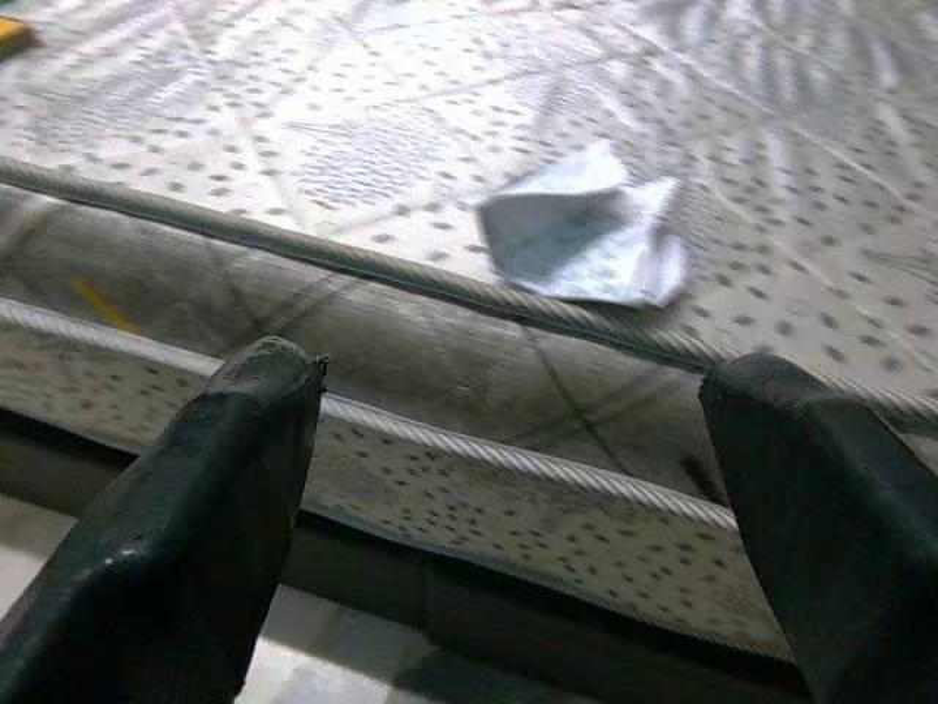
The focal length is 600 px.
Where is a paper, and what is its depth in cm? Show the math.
Position in the image: (586, 233)
Edges: (486, 243), (664, 220)
Size in pixels = √((664 - 486)² + (243 - 220)²) = 179 px
Real size ≈ 7.7 cm
Depth = focal length × real size / size in pixels = 600 × 7.7 / 179 = 25.8 cm
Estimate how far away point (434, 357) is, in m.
0.26
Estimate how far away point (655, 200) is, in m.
0.26
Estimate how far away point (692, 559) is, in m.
0.28
